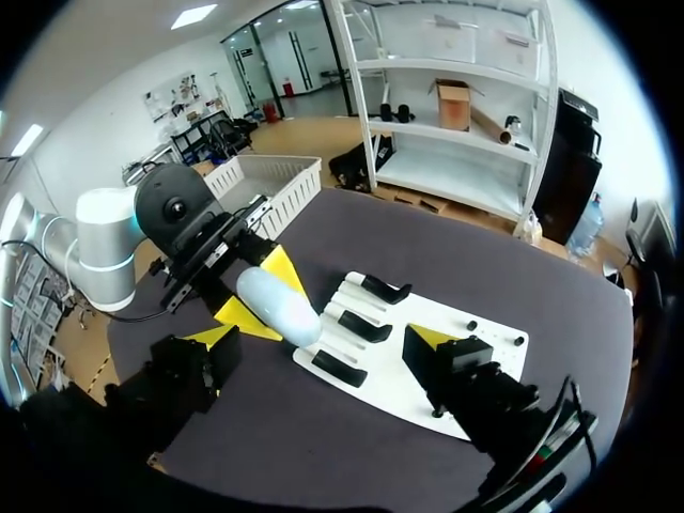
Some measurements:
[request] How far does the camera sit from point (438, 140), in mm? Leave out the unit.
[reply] 1528
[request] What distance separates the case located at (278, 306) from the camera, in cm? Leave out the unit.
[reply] 11.1
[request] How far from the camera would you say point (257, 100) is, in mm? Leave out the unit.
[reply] 3577
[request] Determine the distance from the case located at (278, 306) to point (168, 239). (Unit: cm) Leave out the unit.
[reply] 12.0
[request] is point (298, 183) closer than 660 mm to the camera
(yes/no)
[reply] yes
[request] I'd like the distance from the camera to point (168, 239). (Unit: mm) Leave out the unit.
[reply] 153
